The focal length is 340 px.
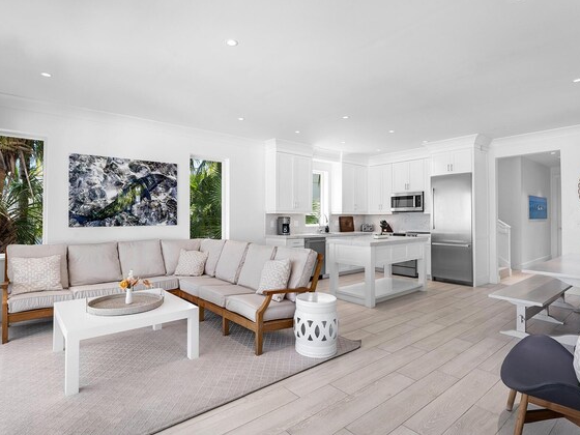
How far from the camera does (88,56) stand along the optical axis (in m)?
2.93

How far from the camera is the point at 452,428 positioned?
2.06 metres

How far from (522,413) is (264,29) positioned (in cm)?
292

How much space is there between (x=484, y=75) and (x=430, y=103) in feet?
2.80

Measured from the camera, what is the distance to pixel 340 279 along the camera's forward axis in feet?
22.2

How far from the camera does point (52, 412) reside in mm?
2104

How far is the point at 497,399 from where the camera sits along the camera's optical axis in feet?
7.86

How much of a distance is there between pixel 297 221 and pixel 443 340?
12.8 ft

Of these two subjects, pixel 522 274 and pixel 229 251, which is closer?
pixel 229 251

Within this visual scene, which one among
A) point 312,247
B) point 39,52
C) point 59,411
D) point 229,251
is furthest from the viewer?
point 312,247

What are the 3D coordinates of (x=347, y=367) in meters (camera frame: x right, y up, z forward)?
(0.48, -1.26, 2.85)

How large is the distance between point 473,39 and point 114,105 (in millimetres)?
3976

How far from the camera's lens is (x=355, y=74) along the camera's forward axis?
3351 mm

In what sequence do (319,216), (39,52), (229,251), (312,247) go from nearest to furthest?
1. (39,52)
2. (229,251)
3. (312,247)
4. (319,216)

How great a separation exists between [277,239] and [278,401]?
398 cm

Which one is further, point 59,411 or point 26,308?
point 26,308

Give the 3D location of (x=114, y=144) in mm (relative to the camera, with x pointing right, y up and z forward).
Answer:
(-2490, 1034, 4691)

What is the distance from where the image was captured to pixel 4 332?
10.4 ft

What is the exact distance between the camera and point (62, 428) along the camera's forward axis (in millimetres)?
1956

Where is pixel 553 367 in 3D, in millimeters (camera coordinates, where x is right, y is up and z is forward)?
(1448, -824, 1906)

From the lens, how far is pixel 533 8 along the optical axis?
2.33 meters

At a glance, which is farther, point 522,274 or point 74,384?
point 522,274

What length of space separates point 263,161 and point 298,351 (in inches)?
159
